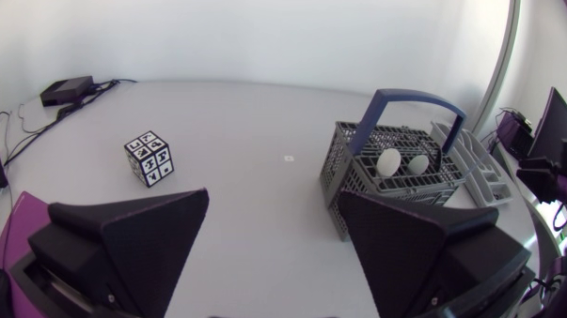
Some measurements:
Operator: Camera distance of the surface at (355, 214)? Reply in plain English.
Robot: I'd say 0.092 m.
Operator: What's the camera depth reading for the surface at (333, 159)? Reply in plain English.
Robot: Close to 0.327 m.
Operator: please estimate depth for the surface at (339, 258)
Reply in plain English.
Robot: 0.274 m.
Operator: Checking: how far is the surface at (356, 83) from my camera right now? Reply in plain English.
Robot: Somewhere near 0.751 m.
Operator: How far off is the surface at (393, 144) from whoever took this picture? Reply in plain English.
Robot: That's 0.303 m.
Operator: Depth comparison between the surface at (161, 263) and the surface at (285, 294): which is farther? Reply in plain English.
Robot: the surface at (285, 294)
